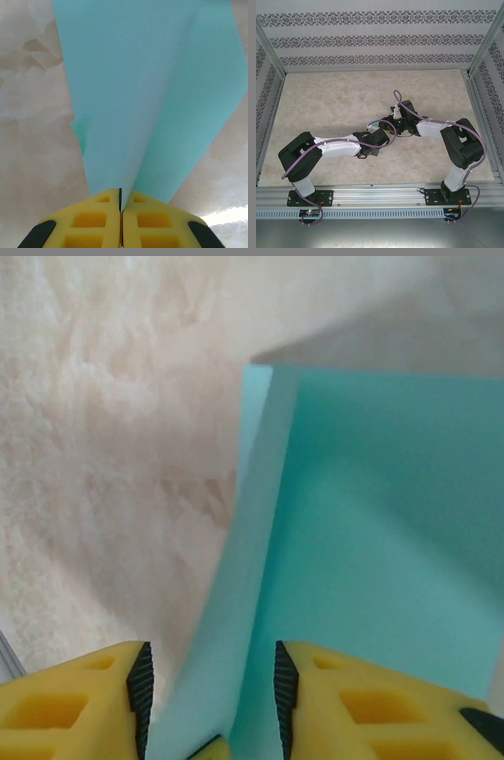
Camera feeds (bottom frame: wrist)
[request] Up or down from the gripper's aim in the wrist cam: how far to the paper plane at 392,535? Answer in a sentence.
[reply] The paper plane at 392,535 is 9 millimetres up.
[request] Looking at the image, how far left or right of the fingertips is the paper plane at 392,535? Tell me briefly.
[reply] Probably 50 millimetres right.
